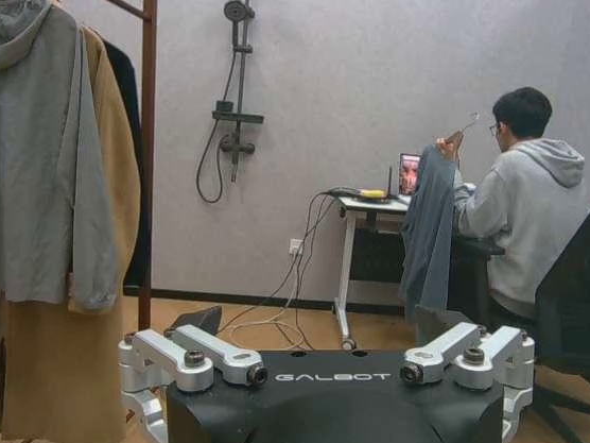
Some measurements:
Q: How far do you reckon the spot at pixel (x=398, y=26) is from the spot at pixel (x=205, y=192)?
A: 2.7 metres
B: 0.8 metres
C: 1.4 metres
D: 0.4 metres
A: C
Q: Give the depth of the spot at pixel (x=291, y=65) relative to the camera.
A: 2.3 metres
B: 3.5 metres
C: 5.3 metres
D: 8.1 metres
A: A
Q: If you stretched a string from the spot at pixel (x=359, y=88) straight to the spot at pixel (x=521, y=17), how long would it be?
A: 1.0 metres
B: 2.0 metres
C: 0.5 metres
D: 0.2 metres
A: A
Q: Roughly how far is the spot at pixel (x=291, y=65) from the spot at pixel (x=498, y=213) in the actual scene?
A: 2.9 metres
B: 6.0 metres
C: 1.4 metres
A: C
